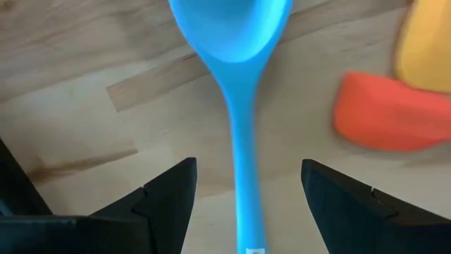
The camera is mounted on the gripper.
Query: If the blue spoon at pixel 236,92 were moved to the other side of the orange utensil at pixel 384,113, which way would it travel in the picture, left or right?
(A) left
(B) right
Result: (B)
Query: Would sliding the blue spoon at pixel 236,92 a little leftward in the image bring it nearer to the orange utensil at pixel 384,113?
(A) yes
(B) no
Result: (B)
